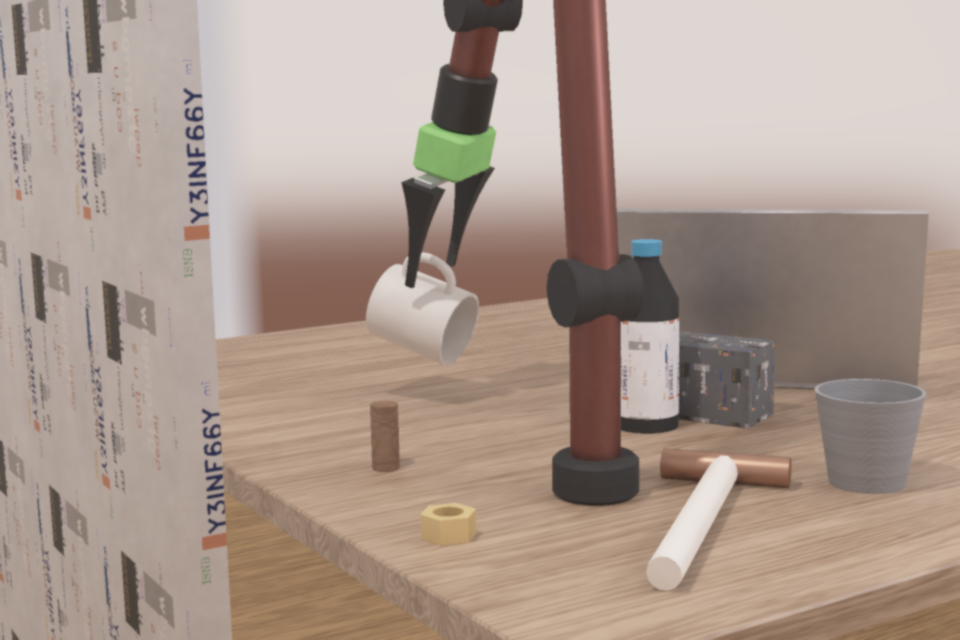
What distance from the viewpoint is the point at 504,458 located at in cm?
129.4

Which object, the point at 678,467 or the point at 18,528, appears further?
the point at 678,467

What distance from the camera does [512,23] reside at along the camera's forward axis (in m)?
1.359

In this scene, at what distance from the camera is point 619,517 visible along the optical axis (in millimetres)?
1119

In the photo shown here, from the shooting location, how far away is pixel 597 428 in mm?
1149

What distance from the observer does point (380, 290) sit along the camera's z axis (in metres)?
1.483

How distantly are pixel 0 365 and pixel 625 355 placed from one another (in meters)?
0.616

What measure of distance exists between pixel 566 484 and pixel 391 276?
419 millimetres

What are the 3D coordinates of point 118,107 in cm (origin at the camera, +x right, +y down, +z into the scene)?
(-18.0, -10.6, 69.0)

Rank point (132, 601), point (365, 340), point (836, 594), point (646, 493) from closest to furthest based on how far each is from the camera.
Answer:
point (132, 601)
point (836, 594)
point (646, 493)
point (365, 340)

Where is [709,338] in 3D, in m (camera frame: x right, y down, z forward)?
(0.239, 0.019, 1.437)

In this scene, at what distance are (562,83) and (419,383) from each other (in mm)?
572

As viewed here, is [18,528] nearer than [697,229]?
Yes

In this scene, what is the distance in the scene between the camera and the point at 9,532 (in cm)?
102.6

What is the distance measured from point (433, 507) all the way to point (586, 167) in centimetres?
29.9

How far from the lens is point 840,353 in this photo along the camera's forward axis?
151.4 centimetres

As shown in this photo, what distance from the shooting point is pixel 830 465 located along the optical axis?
118.5 centimetres

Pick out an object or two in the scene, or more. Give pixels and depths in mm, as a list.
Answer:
- bottle [651,350]: 1355 mm
- laptop [798,284]: 1486 mm
